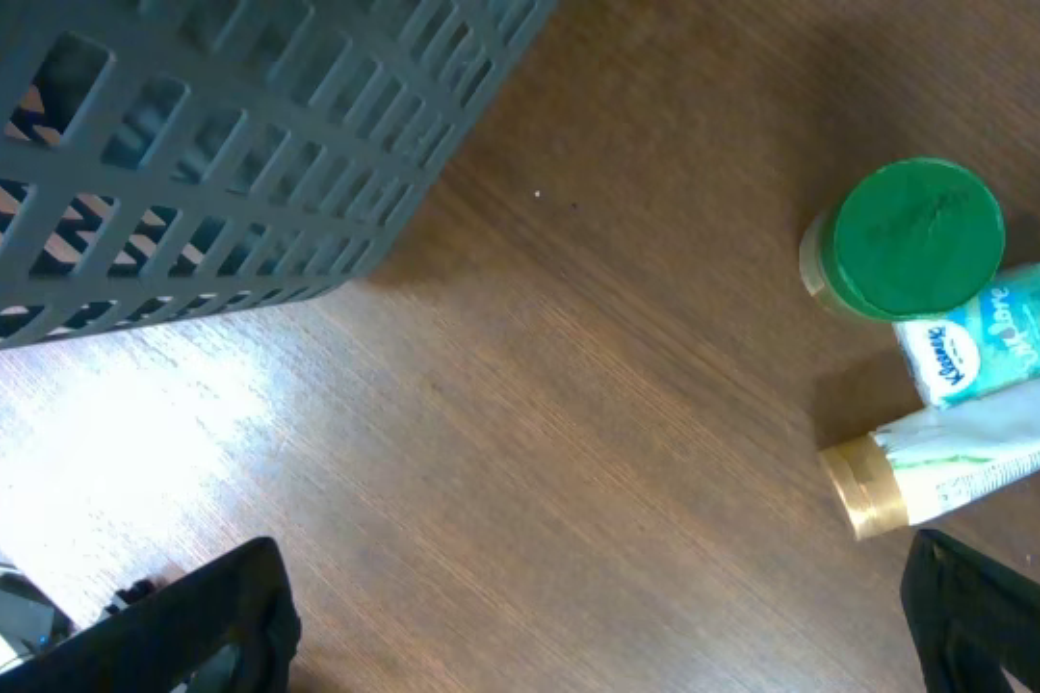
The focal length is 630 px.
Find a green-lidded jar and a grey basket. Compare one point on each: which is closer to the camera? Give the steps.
Green-lidded jar: at (900, 251), depth ≈ 25.2 cm
Grey basket: at (224, 133), depth ≈ 18.7 cm
Compare the depths: 18.7 < 25.2
Closer: grey basket
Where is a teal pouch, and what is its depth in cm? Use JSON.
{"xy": [1008, 337], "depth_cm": 29.7}
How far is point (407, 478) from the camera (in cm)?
37.8
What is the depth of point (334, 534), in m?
0.386
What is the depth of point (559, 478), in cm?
36.4
